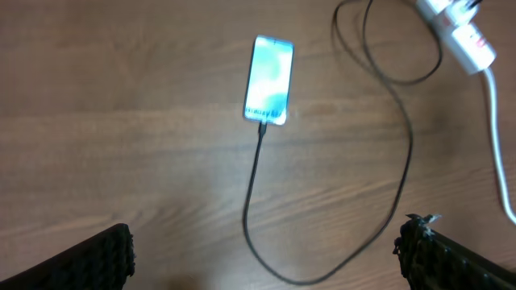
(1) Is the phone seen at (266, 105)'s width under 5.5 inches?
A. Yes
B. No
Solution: A.
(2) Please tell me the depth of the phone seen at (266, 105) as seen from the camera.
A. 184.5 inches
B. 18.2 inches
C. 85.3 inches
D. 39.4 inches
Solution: B.
